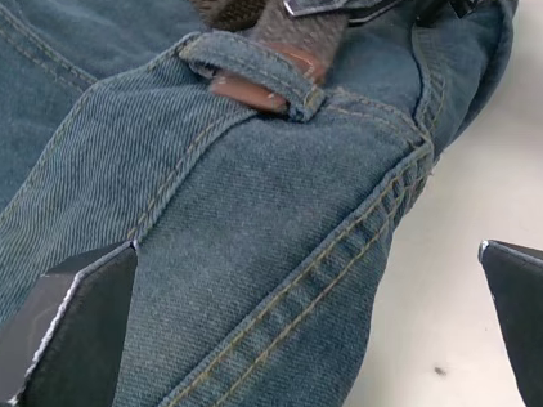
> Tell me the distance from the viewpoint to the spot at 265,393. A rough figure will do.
Approximately 12 centimeters.
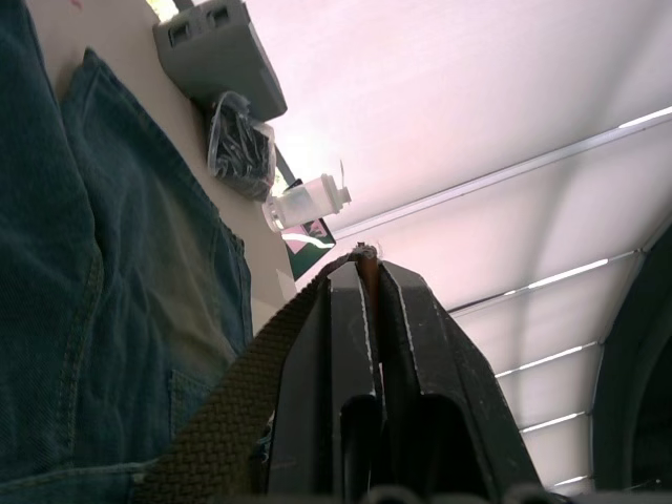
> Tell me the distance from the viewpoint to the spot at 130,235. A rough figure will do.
Approximately 28 centimeters.
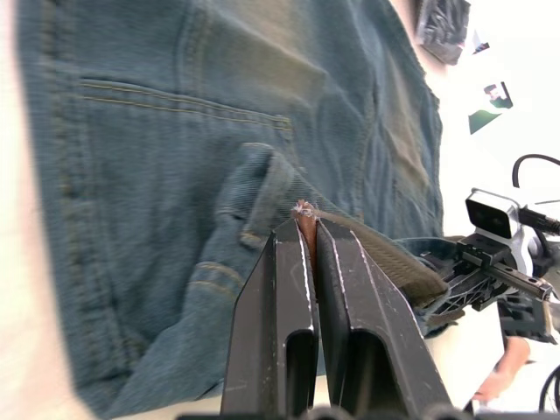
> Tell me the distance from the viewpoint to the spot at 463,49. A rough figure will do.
Approximately 61 centimeters.
